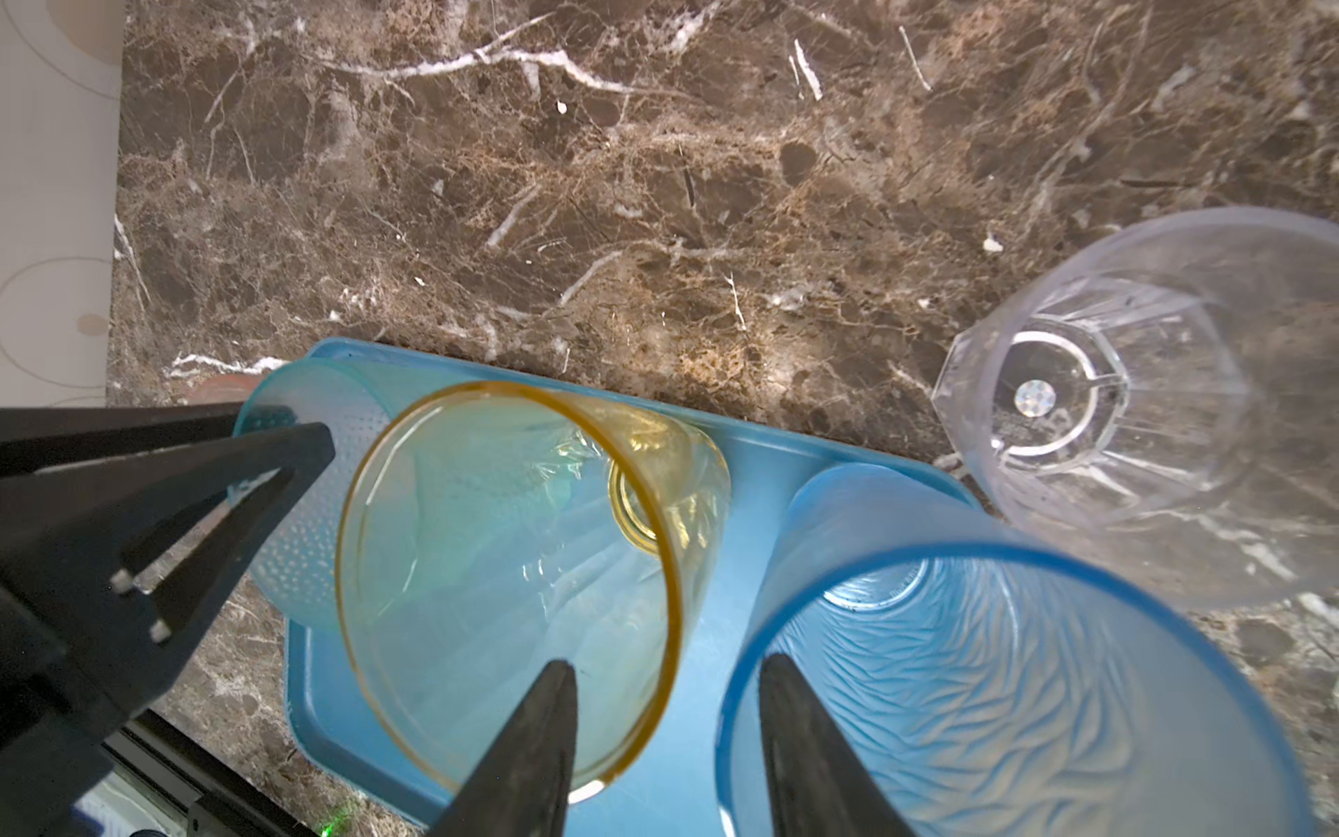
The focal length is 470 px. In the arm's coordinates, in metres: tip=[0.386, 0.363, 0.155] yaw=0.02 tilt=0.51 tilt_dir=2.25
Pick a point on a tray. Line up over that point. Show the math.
Tray: at (662, 797)
Going straight down, the gripper lands at: (757, 509)
Error right in the image ≈ -0.048 m
Error up in the image ≈ -0.148 m
Image right, in the arm's axes = (cos(yaw), sin(yaw)) = (cos(0.02), sin(0.02)) = (1.000, 0.020)
Image up, in the arm's axes = (-sin(yaw), cos(yaw)) = (-0.020, 1.000)
Move = error right * image right + error up * image up = -0.048 * (1.000, 0.020) + (-0.148) * (-0.020, 1.000) = (-0.045, -0.149) m
Target = tip + move = (0.386, 0.363) + (-0.045, -0.149) = (0.341, 0.214) m
Distance to move = sqrt((-0.045)^2 + (-0.149)^2) = 0.156 m
Already lined up (within 0.02 m)? 0.156 >= 0.02, so no
